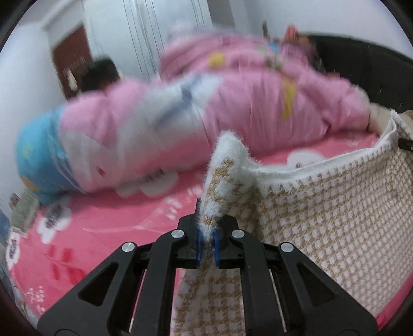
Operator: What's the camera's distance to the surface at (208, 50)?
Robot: around 422 millimeters
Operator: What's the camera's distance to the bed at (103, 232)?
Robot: around 281 millimeters
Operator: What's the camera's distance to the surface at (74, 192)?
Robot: around 409 millimeters
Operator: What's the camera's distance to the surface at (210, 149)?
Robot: around 302 millimeters
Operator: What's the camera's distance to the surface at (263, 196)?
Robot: around 114 millimeters
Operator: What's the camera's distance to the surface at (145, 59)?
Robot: around 1577 millimeters
